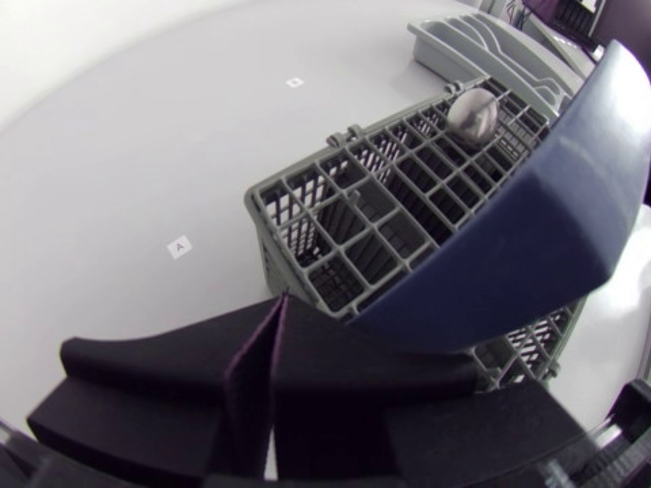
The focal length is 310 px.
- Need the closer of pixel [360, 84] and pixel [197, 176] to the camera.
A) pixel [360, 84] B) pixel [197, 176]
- B
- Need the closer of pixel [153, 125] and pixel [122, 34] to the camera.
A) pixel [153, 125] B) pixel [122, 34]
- A
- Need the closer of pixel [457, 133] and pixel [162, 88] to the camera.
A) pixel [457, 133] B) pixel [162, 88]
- A
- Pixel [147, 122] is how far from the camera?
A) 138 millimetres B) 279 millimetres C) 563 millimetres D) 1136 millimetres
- B
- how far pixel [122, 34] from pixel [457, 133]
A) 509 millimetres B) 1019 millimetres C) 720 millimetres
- A
